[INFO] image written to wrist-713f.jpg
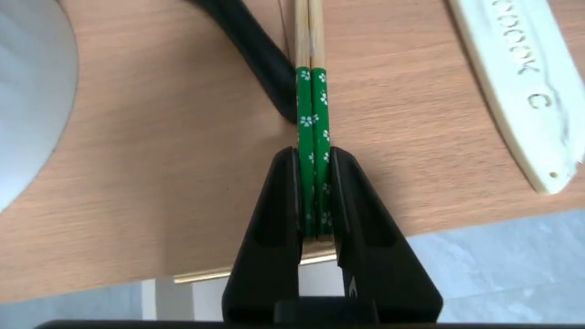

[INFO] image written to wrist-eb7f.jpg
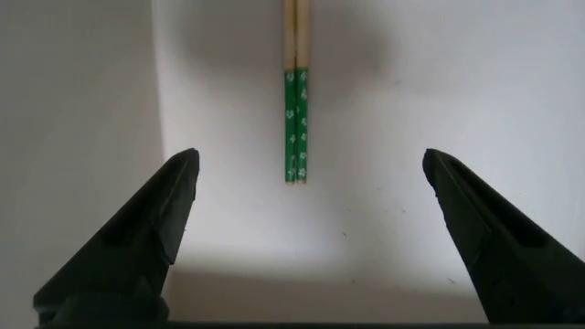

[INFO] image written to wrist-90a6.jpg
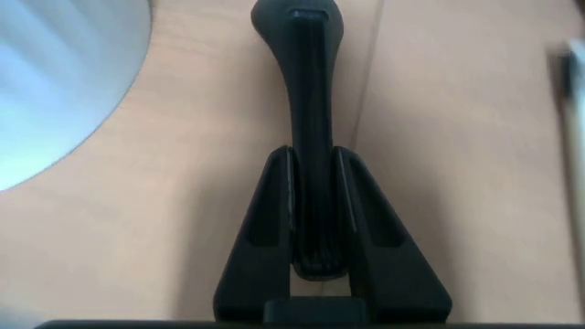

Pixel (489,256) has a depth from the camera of 5.4 inches.
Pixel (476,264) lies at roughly 5.4 inches from the camera.
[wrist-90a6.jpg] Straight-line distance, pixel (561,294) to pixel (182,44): 8.9 inches.
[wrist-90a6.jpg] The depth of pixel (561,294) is 5.0 inches.
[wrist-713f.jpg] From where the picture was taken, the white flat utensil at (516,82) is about 6.4 inches away.
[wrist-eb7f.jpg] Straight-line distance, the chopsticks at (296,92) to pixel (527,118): 6.4 inches.
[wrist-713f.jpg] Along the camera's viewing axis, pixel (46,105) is 5.6 inches out.
